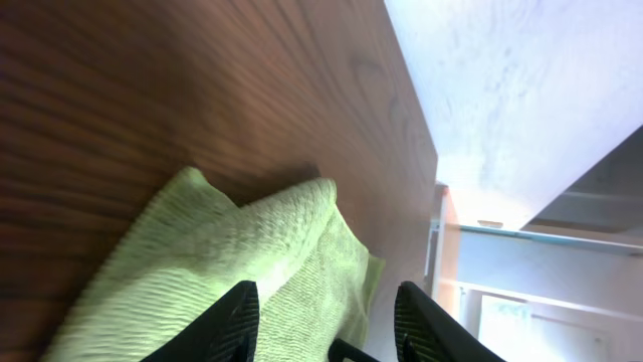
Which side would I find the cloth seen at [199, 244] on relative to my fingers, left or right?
Left

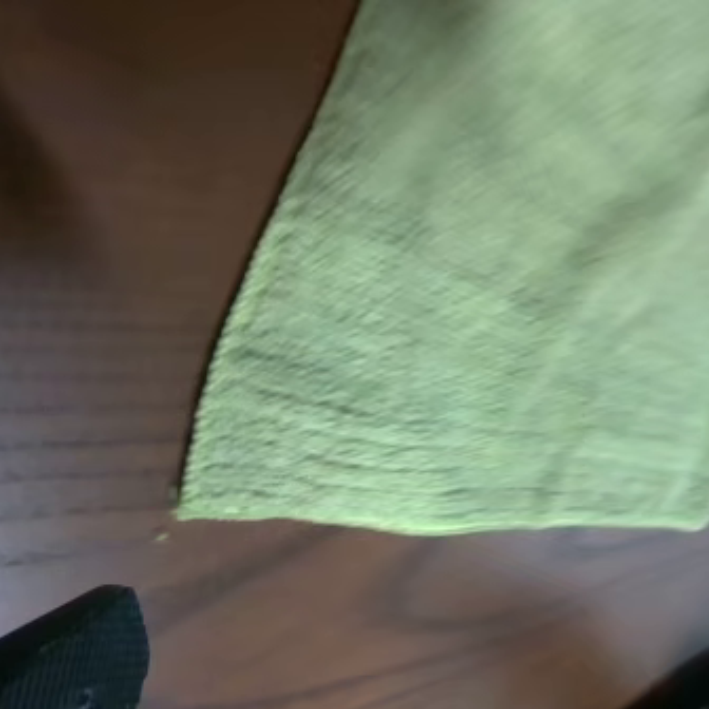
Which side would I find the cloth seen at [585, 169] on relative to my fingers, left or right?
Right

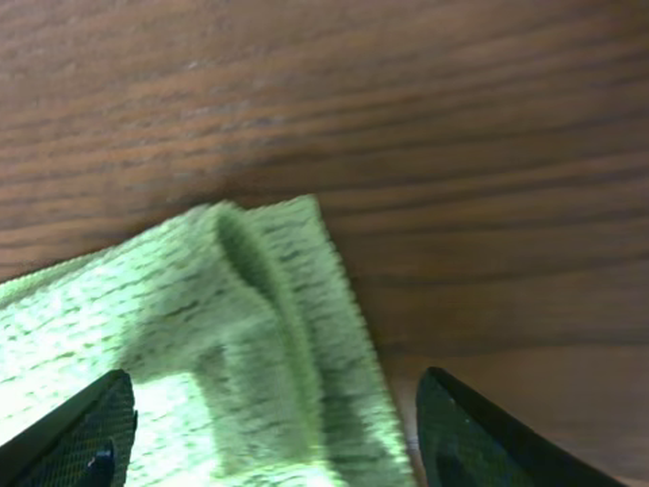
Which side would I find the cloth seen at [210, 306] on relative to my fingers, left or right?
Left

